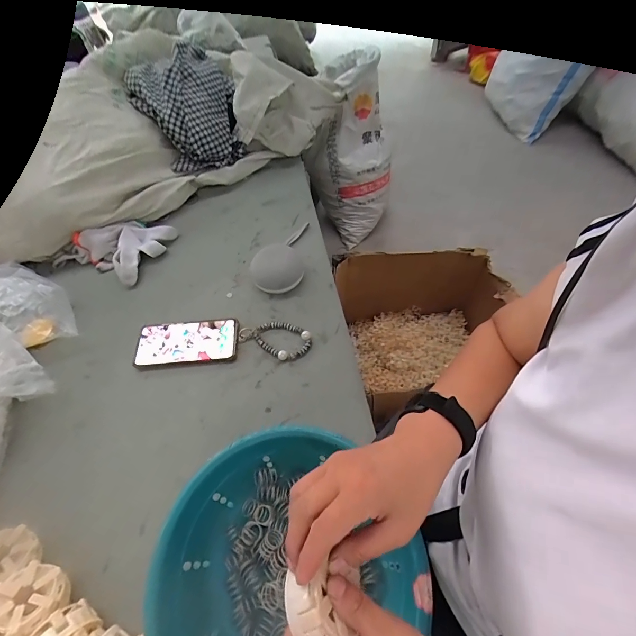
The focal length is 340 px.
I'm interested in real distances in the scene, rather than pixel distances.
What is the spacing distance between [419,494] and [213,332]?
0.43 metres

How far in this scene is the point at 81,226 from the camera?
0.65m

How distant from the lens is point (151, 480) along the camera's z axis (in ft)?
1.54

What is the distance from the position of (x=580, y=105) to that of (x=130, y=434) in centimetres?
195.0

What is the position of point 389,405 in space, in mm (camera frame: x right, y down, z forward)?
(180, 220, 849)

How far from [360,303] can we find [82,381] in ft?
2.90

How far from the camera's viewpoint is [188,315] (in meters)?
0.60

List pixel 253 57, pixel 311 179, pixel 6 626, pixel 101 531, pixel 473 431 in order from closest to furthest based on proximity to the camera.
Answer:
pixel 473 431 → pixel 6 626 → pixel 101 531 → pixel 253 57 → pixel 311 179

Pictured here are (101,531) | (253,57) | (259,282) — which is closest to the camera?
(101,531)

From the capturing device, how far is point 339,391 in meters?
0.51

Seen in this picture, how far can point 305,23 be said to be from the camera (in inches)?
69.14

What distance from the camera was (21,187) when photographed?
59.3 centimetres

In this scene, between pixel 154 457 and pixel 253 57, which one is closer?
pixel 154 457

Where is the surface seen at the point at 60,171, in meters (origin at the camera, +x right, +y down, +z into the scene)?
(-0.490, -0.278, 0.639)

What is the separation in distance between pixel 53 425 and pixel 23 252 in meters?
0.36

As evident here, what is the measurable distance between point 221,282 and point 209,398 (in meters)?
0.23

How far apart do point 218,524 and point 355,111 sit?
1.36 metres

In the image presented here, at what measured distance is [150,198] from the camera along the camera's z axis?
72.2 cm

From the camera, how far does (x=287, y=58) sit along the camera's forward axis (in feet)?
4.89

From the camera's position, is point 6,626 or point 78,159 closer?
point 6,626

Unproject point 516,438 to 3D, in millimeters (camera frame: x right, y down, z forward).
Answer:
(151, 92, 257)

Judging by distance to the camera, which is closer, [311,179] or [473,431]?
[473,431]

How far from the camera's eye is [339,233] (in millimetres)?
1586
